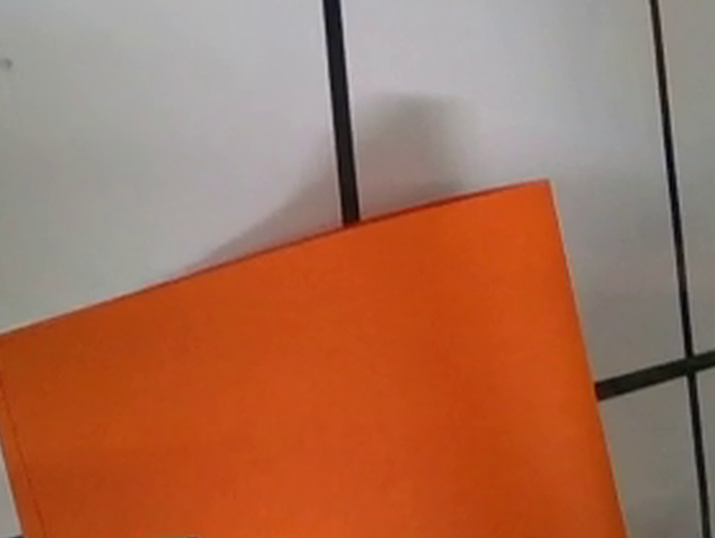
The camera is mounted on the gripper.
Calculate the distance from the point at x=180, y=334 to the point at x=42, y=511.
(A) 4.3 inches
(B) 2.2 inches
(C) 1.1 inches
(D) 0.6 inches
(C) 1.1 inches
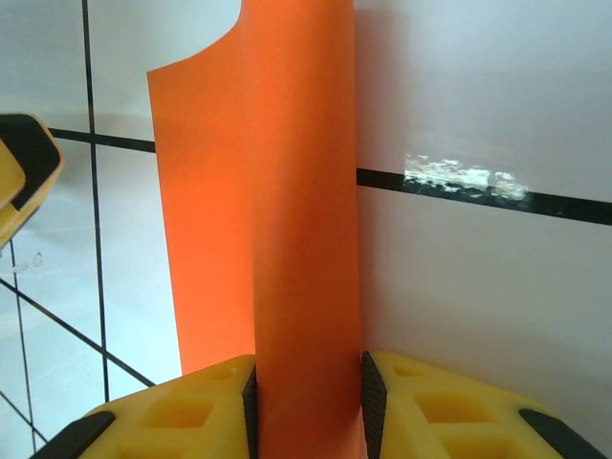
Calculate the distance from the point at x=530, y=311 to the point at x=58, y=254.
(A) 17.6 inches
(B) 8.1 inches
(B) 8.1 inches
